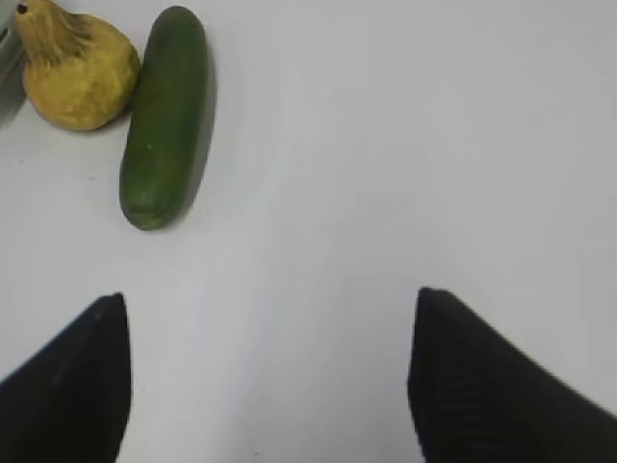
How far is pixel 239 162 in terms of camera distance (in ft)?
1.368

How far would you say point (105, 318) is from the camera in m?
0.104

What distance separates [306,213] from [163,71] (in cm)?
12.8

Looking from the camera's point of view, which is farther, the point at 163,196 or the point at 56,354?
the point at 163,196

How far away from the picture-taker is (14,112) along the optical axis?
42.4 cm

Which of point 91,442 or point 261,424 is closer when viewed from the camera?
point 91,442

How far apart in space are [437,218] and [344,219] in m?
0.059

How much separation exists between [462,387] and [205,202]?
317mm

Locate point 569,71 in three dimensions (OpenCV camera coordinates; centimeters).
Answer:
(19.2, -11.8, 47.7)

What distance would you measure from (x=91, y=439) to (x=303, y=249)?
0.293 metres

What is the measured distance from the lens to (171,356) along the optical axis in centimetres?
34.9

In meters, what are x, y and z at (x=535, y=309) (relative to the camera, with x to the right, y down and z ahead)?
(0.131, 0.045, 0.378)

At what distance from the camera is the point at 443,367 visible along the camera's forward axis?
10.5cm

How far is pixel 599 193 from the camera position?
42.3 cm

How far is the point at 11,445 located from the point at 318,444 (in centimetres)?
27.5

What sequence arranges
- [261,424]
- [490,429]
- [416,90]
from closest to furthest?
[490,429] → [261,424] → [416,90]

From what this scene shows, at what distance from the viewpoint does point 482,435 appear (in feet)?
0.301

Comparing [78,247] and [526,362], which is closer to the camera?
[526,362]

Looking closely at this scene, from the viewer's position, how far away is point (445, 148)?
1.423ft

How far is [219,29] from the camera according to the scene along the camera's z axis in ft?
1.562

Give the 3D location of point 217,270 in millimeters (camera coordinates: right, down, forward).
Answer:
(-54, 23, 377)

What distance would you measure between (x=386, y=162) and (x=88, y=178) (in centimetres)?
19.5

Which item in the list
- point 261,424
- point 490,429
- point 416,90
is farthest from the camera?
point 416,90
